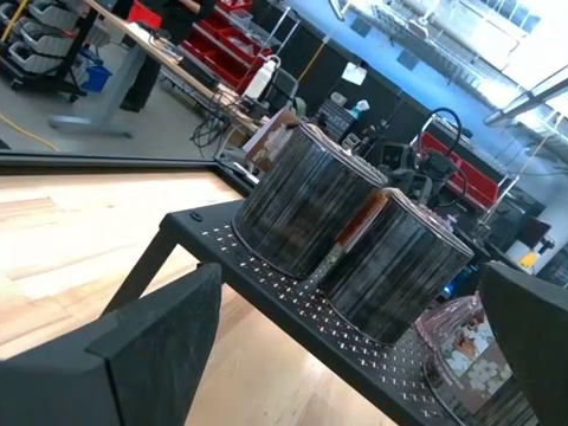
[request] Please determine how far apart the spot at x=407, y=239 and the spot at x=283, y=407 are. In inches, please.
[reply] 8.7
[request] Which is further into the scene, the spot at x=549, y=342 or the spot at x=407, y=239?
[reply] spot at x=407, y=239
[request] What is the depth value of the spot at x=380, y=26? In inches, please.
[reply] 165.1
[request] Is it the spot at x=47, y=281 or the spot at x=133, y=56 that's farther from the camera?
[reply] spot at x=133, y=56
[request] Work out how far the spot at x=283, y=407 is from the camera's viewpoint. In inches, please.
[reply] 14.3
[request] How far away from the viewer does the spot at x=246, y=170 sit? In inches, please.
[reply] 36.8
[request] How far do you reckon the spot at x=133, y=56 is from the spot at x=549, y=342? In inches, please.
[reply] 130.3
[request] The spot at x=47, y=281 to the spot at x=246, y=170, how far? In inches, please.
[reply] 24.8
